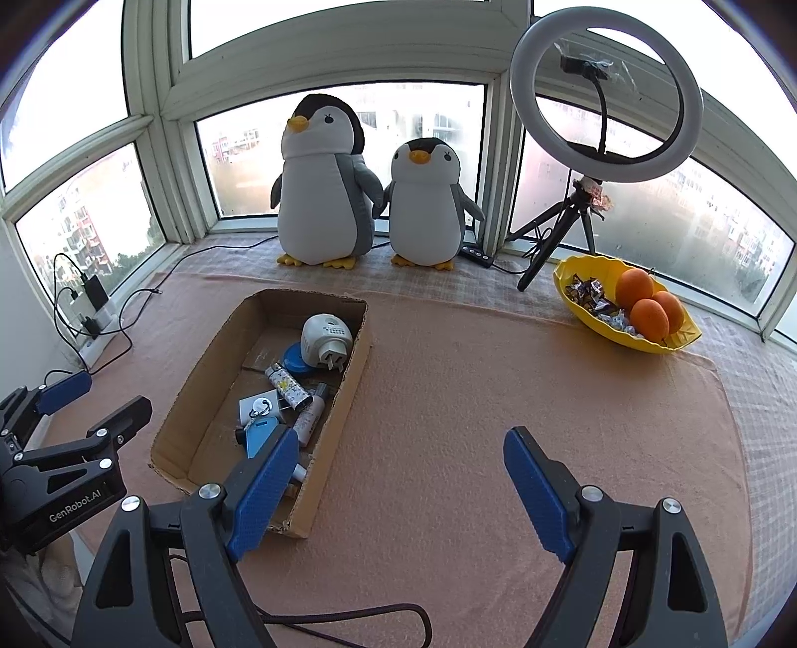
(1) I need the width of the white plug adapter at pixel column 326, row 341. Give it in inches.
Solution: 2.3
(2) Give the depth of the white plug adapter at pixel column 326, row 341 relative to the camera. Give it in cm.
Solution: 30.5
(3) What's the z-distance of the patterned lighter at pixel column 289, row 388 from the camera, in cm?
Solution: 30.6
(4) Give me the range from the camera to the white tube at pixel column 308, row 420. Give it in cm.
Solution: 28.7
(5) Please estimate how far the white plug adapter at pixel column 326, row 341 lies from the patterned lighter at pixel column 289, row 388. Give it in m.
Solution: 0.064
